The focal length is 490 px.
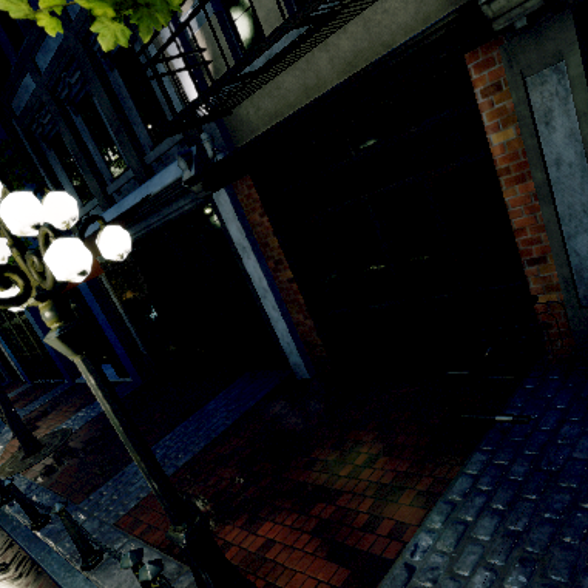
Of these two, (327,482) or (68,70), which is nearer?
(327,482)

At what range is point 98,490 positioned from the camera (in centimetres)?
679

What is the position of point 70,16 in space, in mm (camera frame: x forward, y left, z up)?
(7959, 3469, 4161)

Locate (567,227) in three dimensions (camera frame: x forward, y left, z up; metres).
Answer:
(4.86, -2.37, 0.52)

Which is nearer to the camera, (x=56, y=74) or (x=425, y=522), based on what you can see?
(x=425, y=522)

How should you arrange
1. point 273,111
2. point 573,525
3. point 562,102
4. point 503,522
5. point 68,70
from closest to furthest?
point 573,525 < point 503,522 < point 562,102 < point 273,111 < point 68,70

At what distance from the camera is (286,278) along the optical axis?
728cm

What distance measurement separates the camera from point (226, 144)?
7185 millimetres

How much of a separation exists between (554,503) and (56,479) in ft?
25.1

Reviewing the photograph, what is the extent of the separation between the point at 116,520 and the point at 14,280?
3.82 metres

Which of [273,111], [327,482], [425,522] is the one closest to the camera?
[425,522]

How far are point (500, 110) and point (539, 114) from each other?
1.00ft

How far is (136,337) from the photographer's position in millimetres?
11551

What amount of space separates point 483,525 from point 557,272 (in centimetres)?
252

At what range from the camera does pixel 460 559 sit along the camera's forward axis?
134 inches

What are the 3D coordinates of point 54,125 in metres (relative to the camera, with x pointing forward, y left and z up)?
(9.71, 4.68, 3.19)

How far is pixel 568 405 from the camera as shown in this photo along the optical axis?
183 inches

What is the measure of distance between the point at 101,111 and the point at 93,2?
7.80 metres

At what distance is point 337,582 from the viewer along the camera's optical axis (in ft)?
11.8

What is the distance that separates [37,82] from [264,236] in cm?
559

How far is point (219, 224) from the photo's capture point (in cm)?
791

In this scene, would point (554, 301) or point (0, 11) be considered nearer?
point (554, 301)

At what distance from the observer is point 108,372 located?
46.1ft
